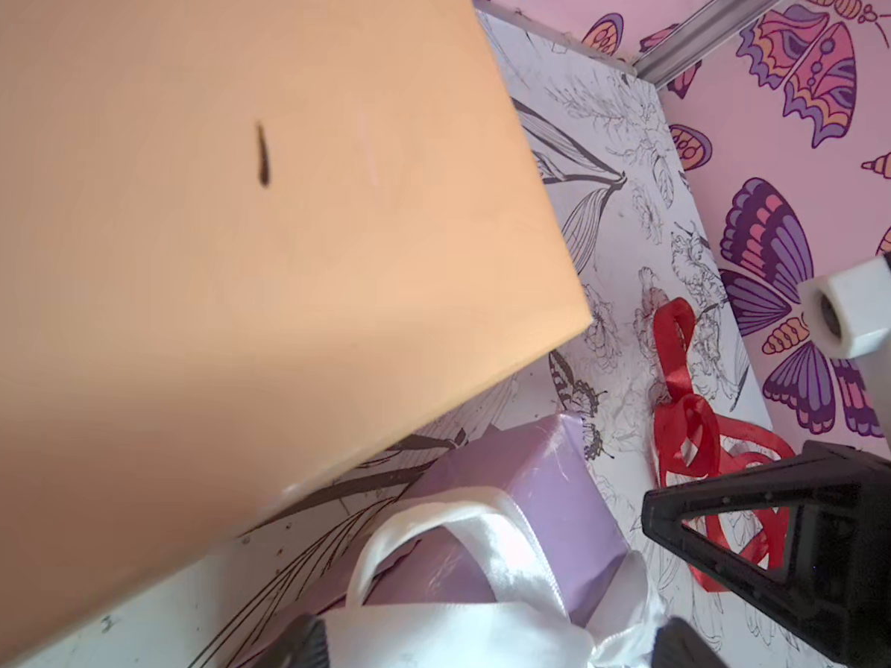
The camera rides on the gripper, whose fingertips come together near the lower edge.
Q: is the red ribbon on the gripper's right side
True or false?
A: True
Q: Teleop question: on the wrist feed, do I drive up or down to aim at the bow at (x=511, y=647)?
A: Down
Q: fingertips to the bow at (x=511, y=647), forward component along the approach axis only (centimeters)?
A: Around 3 cm
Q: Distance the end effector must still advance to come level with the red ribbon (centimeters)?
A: Around 27 cm
